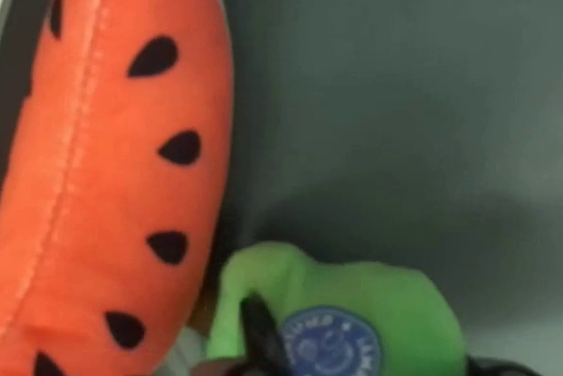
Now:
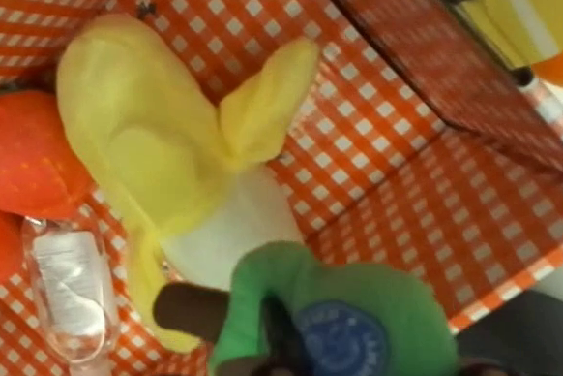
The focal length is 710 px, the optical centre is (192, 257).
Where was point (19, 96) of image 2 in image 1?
out of view
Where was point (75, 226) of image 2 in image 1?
out of view
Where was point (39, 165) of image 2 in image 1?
out of view
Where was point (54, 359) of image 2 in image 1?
out of view
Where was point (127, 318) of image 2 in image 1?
out of view
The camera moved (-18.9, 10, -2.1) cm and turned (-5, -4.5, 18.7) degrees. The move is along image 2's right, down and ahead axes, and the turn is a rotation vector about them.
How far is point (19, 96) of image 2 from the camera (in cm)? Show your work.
Match in image 1: out of view, so can't triangulate
Estimated depth ≈ 27.6 cm
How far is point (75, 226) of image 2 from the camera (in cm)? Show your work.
Match in image 1: out of view, so can't triangulate
Estimated depth ≈ 32.3 cm
